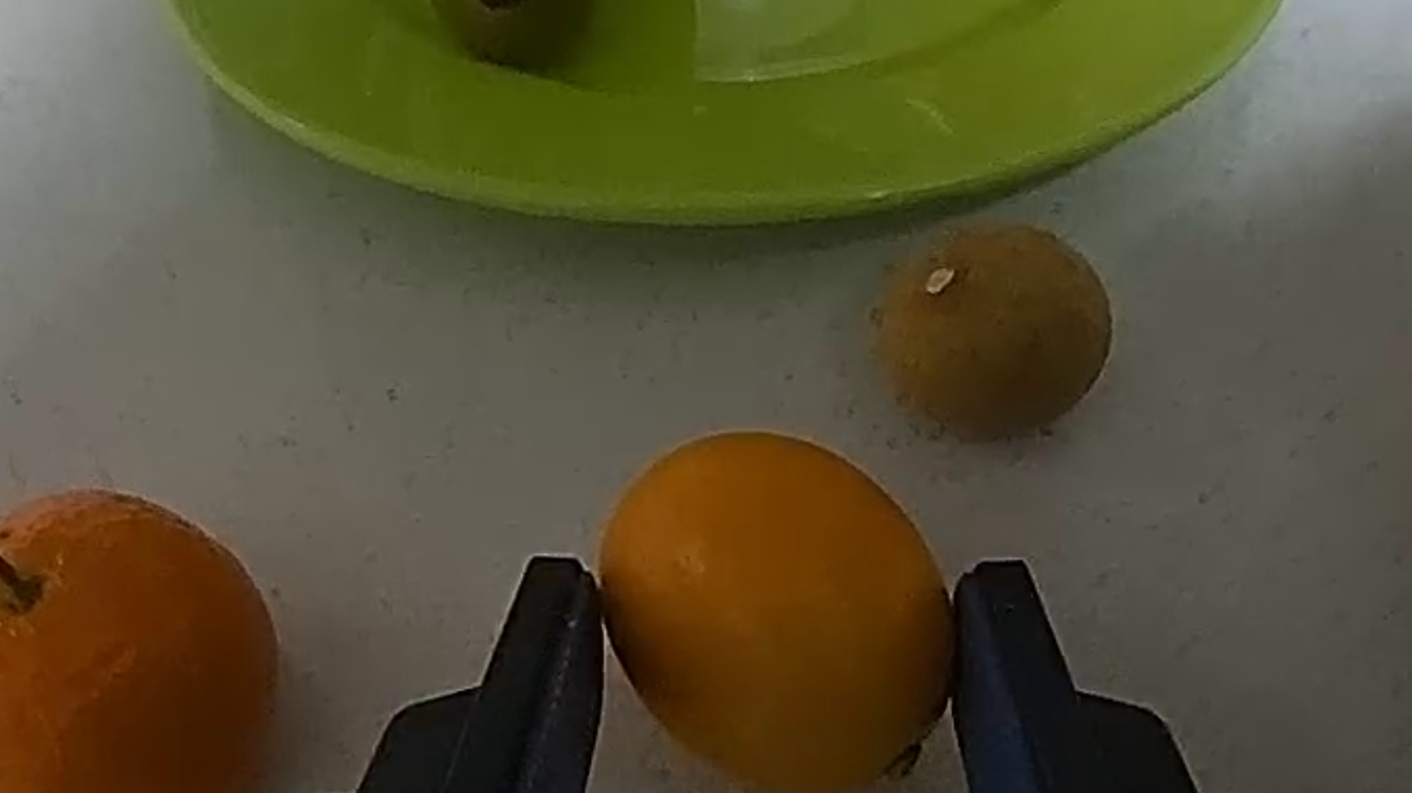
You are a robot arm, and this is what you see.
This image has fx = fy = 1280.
If you cut the picture in two and binned the half with the brownish round fruit at (992,317), which half, right or left, did you bin?
Right.
Where, right or left, would the brownish round fruit at (992,317) be in a top-bottom flipped copy of the picture?
Right.
